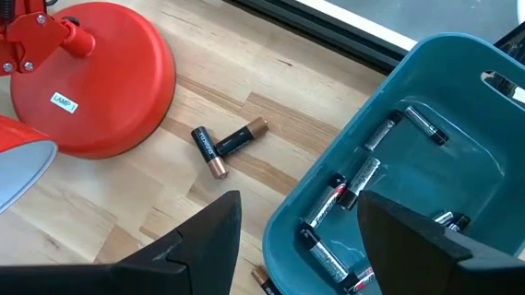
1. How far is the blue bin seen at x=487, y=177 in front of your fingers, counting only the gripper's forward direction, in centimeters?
13.9 centimeters ahead.
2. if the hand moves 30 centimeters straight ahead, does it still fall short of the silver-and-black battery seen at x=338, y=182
no
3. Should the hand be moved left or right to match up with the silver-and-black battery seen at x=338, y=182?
Easy: right.
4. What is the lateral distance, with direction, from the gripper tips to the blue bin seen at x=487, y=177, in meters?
It comes to 0.175 meters right.
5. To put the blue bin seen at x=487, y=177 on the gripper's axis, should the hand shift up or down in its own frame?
In the end effector's frame, pointing straight at the blue bin seen at x=487, y=177 requires the gripper to move down.
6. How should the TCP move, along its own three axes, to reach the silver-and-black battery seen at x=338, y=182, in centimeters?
Go 4.5 centimeters right, 5.9 centimeters down and 13.8 centimeters forward.
